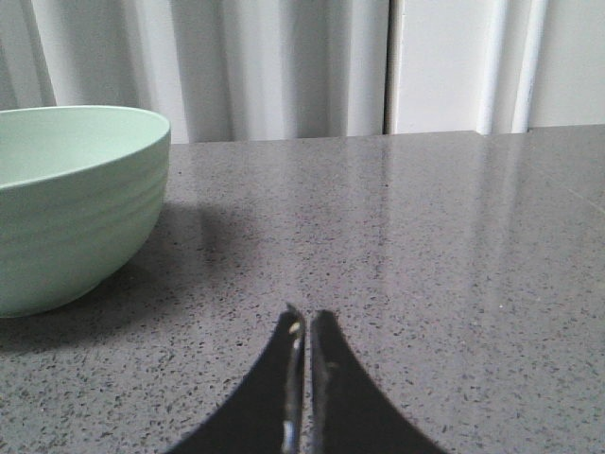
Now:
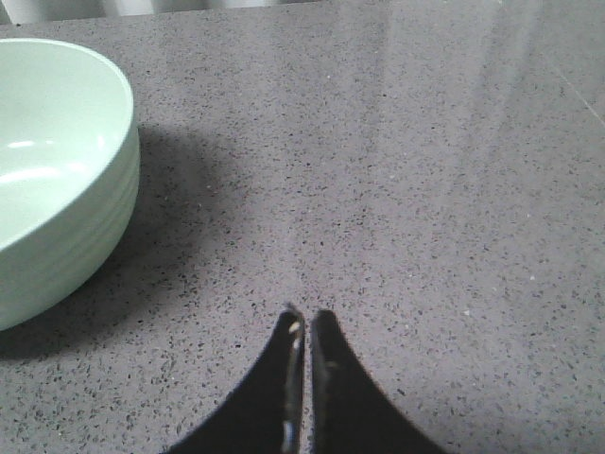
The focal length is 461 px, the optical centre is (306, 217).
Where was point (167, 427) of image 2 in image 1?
[158, 406]
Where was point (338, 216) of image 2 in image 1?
[344, 256]
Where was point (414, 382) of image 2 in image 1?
[423, 374]
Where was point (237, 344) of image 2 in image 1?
[239, 343]
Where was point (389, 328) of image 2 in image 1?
[396, 333]
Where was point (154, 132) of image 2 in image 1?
[179, 206]
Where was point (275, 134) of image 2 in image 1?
[287, 207]
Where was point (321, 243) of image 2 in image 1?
[327, 274]
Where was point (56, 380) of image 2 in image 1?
[49, 368]
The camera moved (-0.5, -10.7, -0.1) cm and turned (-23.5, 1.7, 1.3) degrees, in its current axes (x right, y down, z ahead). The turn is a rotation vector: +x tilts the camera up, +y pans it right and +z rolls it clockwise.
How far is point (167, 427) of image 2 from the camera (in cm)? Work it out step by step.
Same point in image 1: (158, 406)
Lens distortion: small
With the camera's turn undone = (158, 406) rotated by (23.5, -1.7, -1.3) degrees = (157, 211)
Shift in y = 211 − 427 = -216 px
Pixels from centre = 211 − 217 = -6 px
Depth = (focal length × move down − pixels from centre × move ahead) ÷ shift = (461 × (-10.7) − (-6) × (-0.1)) ÷ (-216) = (-4932.7 − 0.6) ÷ (-216) = -4933.3 ÷ (-216) = 22.8 cm
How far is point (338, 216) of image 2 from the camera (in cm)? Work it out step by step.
Same point in image 1: (344, 256)
Lens distortion: small
With the camera's turn undone = (344, 256) rotated by (23.5, -1.7, -1.3) degrees = (330, 61)
Shift in y = 61 − 216 = -155 px
Pixels from centre = 61 − 217 = -156 px
Depth = (focal length × move down − pixels from centre × move ahead) ÷ shift = (461 × (-10.7) − (-156) × (-0.1)) ÷ (-155) = (-4932.7 − 15.6) ÷ (-155) = -4948.3 ÷ (-155) = 31.9 cm
